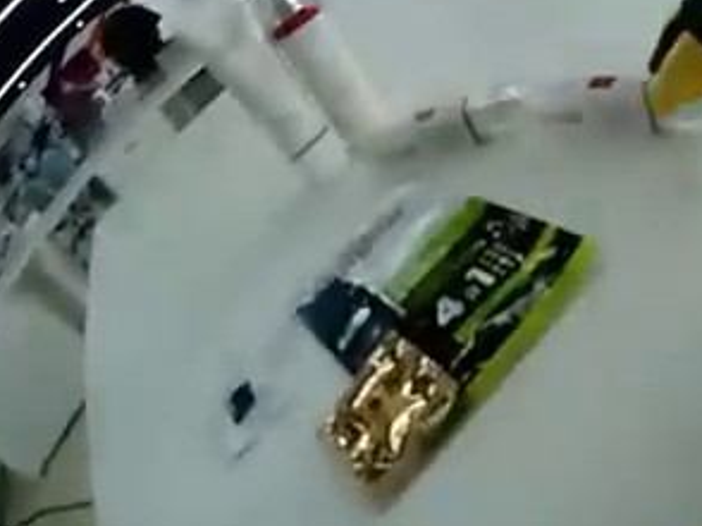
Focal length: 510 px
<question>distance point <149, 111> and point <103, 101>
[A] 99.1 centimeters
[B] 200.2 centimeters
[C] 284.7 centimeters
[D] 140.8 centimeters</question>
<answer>B</answer>
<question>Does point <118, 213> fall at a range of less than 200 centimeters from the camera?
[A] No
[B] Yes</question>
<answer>B</answer>
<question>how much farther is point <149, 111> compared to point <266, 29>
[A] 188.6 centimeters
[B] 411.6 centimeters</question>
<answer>A</answer>
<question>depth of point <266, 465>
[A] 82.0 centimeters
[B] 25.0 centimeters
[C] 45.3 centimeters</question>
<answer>B</answer>
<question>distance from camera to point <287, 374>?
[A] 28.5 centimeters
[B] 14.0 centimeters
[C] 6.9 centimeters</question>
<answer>A</answer>
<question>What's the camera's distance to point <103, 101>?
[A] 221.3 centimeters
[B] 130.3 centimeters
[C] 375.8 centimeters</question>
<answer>C</answer>
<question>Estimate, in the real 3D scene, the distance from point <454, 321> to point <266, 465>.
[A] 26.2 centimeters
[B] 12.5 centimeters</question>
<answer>B</answer>
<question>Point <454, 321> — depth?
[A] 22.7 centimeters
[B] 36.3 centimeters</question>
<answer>A</answer>
